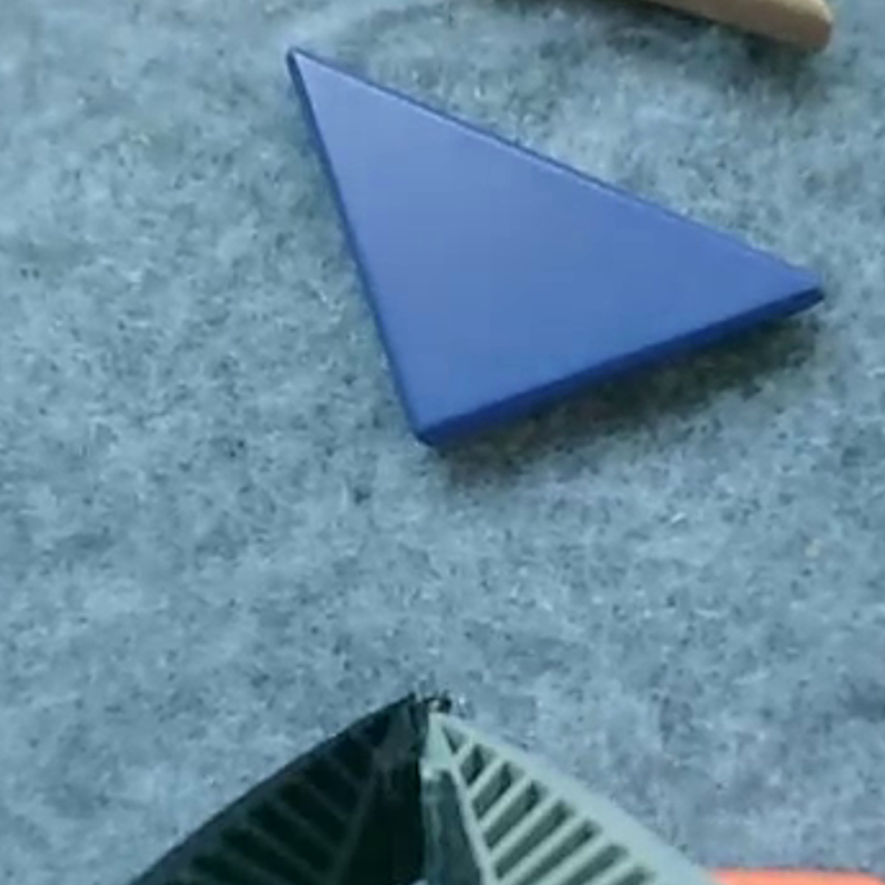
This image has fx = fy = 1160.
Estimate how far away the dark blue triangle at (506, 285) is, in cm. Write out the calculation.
Real span ≈ 3.3 cm
Opposite edges: (438, 445), (560, 163)
Span in the image = √((560 - 438)² + (445 - 163)²) = 307 px
Depth = focal length × real span / span in the image = 1160 × 3.3 / 307 = 12.5 cm
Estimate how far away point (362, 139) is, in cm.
12.8
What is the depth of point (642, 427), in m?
0.13
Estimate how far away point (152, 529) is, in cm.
13.8
